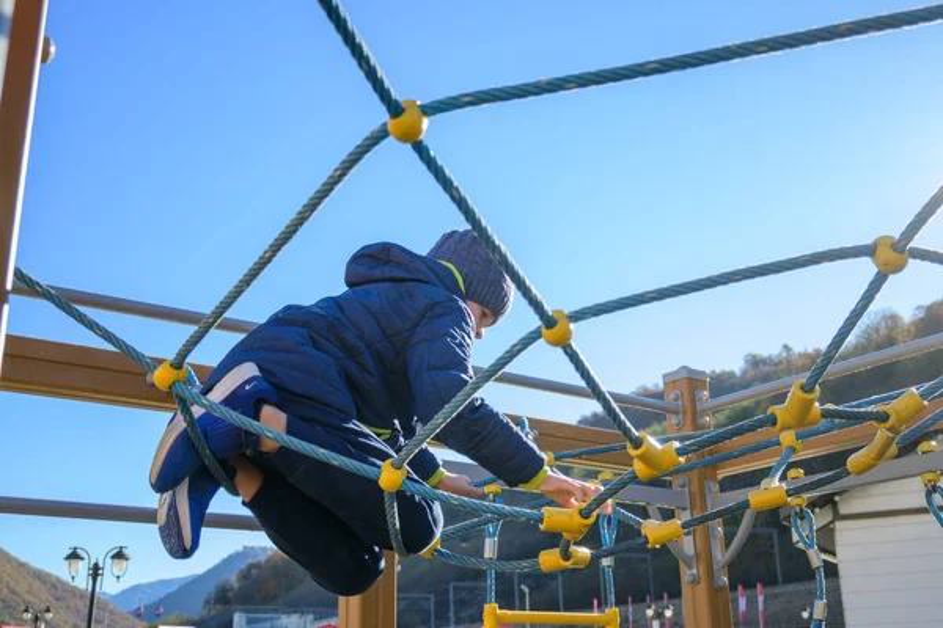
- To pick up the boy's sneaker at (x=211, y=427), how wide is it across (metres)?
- approx. 0.102 metres
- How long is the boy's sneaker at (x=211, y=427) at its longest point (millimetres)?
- approx. 236 millimetres
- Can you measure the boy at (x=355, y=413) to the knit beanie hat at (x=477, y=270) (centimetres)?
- approx. 41.5 centimetres
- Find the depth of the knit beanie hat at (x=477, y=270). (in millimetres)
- approx. 2642 millimetres
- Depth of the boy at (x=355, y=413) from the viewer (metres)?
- approx. 2.369 metres
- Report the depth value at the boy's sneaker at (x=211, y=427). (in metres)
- approx. 2.216 metres
